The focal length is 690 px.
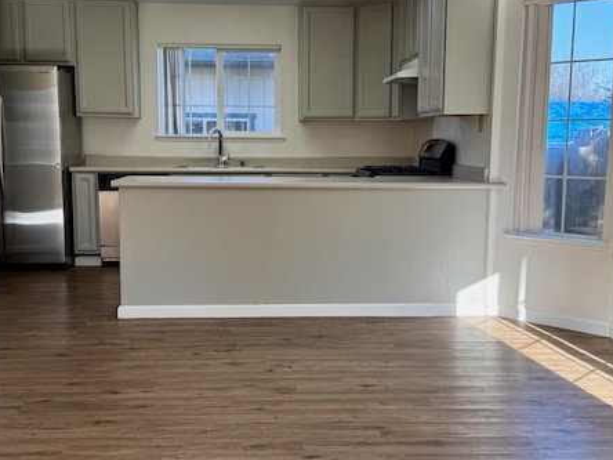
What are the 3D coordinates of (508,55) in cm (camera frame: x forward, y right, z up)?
(439, 129, 111)

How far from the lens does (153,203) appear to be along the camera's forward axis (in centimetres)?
440

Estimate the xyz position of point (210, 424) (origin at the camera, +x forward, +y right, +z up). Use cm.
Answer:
(280, -39, -79)

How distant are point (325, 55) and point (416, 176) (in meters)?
1.71

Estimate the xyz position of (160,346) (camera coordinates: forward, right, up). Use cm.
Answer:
(389, -82, -65)

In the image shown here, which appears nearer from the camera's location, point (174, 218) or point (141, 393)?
point (141, 393)

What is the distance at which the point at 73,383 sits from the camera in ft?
10.8

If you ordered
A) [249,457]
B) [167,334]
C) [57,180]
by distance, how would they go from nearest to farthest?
[249,457], [167,334], [57,180]

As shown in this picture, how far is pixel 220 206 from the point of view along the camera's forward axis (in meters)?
4.43

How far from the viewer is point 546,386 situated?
10.6ft

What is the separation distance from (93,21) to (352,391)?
14.8 feet

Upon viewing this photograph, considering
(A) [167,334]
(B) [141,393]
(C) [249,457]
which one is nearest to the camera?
(C) [249,457]

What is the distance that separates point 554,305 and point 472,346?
0.74m

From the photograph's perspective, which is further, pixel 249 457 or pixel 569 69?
pixel 569 69

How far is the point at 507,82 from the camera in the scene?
4417 mm

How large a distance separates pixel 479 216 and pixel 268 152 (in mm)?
2813

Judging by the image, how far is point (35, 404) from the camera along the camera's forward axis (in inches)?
119

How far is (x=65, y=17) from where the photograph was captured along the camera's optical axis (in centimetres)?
614

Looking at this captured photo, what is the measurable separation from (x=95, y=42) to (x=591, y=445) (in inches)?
209

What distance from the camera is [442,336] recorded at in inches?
161

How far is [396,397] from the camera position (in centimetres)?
310

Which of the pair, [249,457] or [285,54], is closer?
[249,457]

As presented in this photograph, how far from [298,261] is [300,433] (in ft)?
6.22
